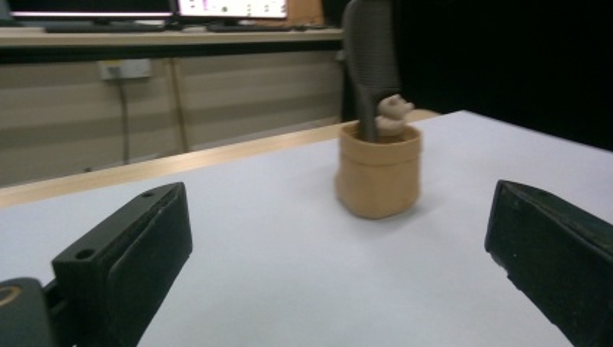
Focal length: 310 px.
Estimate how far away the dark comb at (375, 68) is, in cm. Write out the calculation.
Actual span ≈ 5.0 cm
Edges: (348, 72), (397, 66)
Span in pixels = √((397 − 348)² + (72 − 66)²) = 49 px
Depth = focal length × actual span ÷ span in pixels = 310 × 5.0 ÷ 49 = 31.6 cm
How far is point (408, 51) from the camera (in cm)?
115.4
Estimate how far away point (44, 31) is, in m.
1.166
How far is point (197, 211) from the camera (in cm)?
30.3
